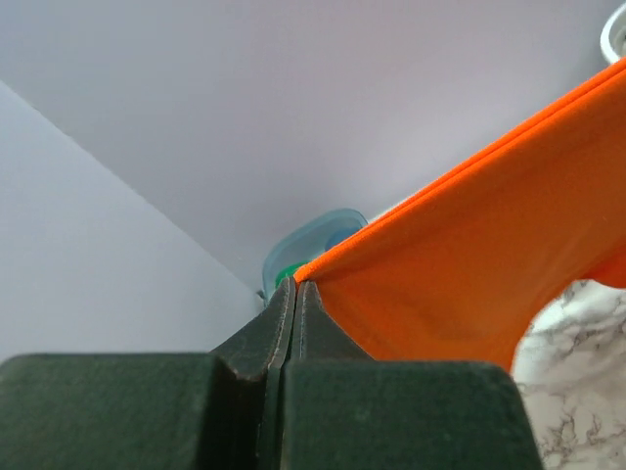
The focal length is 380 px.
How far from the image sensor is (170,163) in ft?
2.287

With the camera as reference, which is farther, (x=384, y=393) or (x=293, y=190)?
(x=293, y=190)

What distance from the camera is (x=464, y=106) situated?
2.492 ft

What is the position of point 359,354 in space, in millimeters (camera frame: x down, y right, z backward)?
(24, 9, -80)

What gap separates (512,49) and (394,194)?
351 mm

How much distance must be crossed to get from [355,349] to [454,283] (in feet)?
0.351

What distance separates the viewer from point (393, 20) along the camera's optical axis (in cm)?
62.9

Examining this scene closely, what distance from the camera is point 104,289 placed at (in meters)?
0.516

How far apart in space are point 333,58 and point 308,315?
63.5 centimetres

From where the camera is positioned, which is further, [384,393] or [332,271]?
[332,271]

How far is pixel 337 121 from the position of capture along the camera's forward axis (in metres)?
0.721

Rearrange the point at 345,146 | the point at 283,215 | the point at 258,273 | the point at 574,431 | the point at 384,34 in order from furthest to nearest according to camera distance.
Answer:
the point at 258,273 > the point at 283,215 > the point at 345,146 > the point at 384,34 > the point at 574,431

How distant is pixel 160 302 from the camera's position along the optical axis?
61.0 centimetres

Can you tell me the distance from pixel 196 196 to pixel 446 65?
0.532m

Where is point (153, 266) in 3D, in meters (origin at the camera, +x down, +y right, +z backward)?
(0.045, -0.272, -0.640)

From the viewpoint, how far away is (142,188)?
714 millimetres

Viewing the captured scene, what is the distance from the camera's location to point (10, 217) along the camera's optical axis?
1.456 feet

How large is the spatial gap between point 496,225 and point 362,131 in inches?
24.41

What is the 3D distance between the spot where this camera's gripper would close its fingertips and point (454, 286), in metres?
0.076

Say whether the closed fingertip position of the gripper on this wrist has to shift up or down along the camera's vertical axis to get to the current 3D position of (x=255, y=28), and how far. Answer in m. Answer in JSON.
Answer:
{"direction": "up", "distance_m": 0.346}

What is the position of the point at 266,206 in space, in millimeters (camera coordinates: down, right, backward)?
(-70, -103, -804)

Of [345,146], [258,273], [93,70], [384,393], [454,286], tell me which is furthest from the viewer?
[258,273]

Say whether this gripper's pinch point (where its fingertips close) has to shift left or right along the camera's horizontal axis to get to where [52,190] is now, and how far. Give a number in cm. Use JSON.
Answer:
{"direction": "left", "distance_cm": 36.0}

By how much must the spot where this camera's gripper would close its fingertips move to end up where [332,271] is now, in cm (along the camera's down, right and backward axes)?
(-0.7, 1.2, 1.0)

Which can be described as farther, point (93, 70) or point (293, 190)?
point (293, 190)

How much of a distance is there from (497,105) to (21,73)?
0.835 meters

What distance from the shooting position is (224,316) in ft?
2.485
